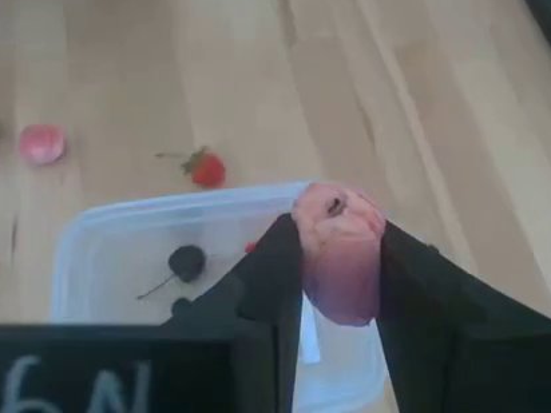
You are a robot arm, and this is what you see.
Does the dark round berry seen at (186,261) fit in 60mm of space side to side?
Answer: yes
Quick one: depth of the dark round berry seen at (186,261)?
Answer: 312mm
